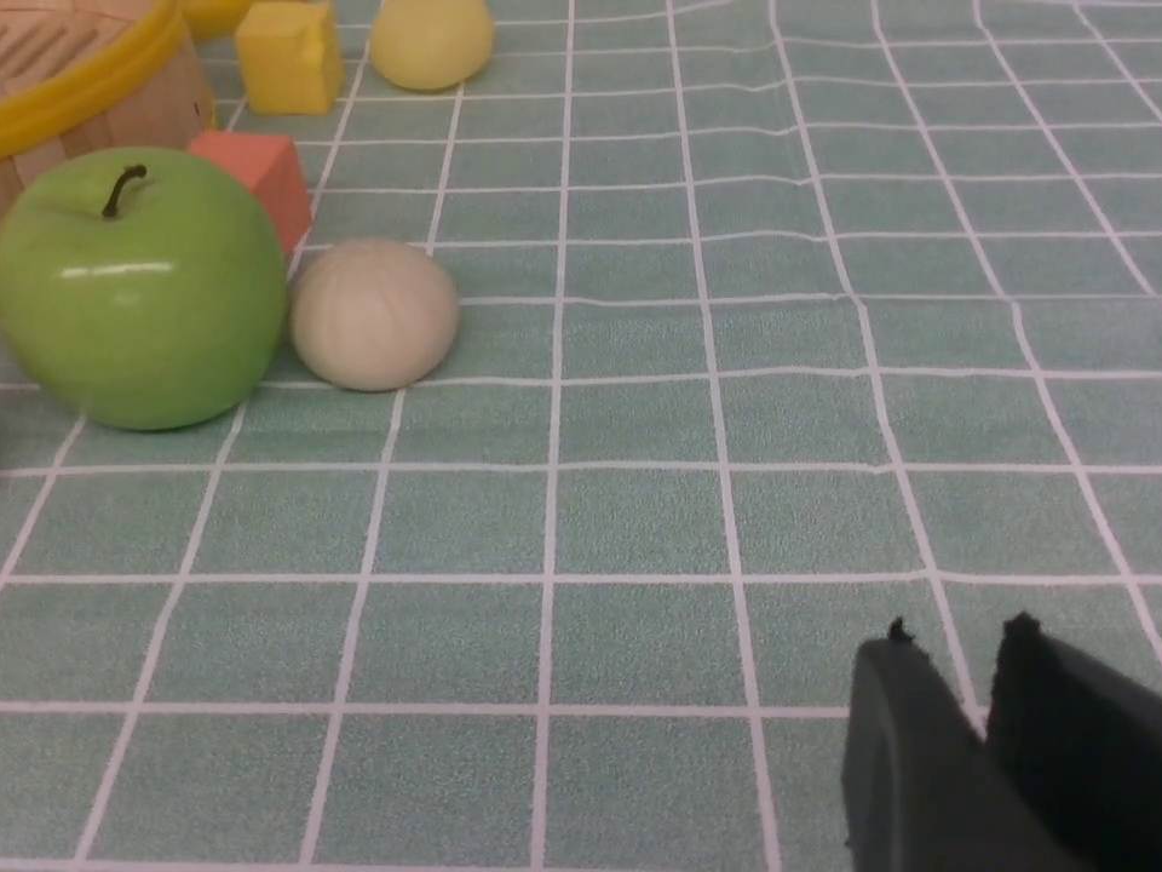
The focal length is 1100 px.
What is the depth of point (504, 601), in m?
0.280
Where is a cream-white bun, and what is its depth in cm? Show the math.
Location: (373, 315)
Edge pixels: (289, 314), (460, 314)
Size in pixels = 460 - 289 = 171 px
True size ≈ 5.3 cm
Distance from the camera = focal length · true size / size in pixels = 1100 · 5.3 / 171 = 34.1 cm
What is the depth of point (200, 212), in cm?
30.8
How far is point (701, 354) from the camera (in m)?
0.346
